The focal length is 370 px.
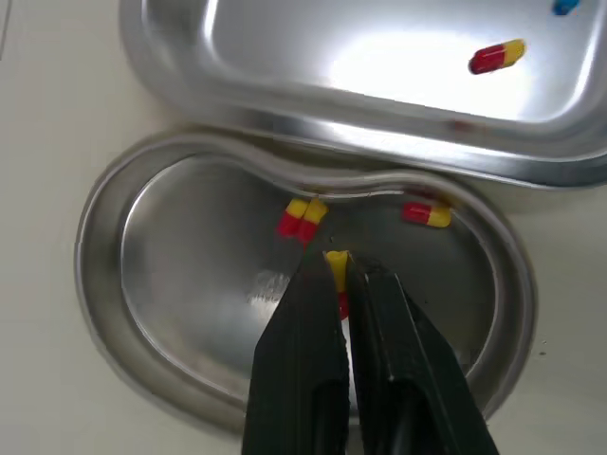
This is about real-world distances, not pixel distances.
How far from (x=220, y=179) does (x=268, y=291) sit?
0.054m

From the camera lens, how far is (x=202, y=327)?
174 mm

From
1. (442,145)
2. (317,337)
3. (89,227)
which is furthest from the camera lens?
(89,227)

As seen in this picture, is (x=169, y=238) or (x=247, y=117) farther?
(x=169, y=238)

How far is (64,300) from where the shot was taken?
0.579 feet

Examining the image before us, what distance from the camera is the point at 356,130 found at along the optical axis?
13.0 centimetres

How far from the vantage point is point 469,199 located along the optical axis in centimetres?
13.2

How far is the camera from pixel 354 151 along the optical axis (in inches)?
5.21

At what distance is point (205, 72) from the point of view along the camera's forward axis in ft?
0.537

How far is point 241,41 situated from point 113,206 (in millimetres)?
94

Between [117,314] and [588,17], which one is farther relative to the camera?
[117,314]

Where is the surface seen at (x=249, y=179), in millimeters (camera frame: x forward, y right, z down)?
(164, -26, -21)

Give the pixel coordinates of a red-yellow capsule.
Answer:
[336, 258]

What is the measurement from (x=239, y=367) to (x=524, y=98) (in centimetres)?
16.6

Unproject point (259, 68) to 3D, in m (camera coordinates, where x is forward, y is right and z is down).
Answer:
(0.168, -0.023, -0.072)

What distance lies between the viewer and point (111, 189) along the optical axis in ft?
0.522

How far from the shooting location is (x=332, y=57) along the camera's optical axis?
159 millimetres

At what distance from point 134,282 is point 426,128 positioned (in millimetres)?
146
